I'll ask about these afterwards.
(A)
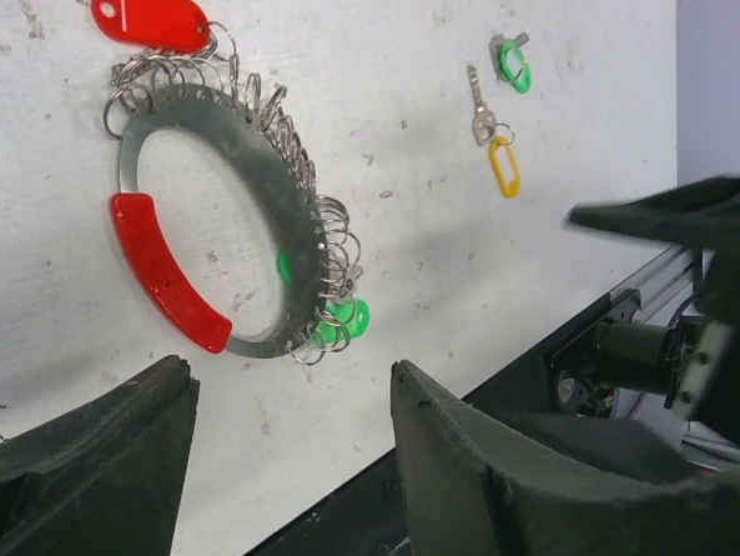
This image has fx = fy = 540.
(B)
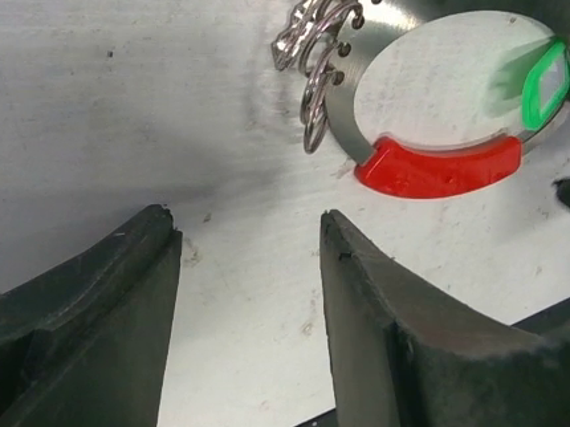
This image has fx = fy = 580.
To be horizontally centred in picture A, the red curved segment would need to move right.
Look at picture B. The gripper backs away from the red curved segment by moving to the left.
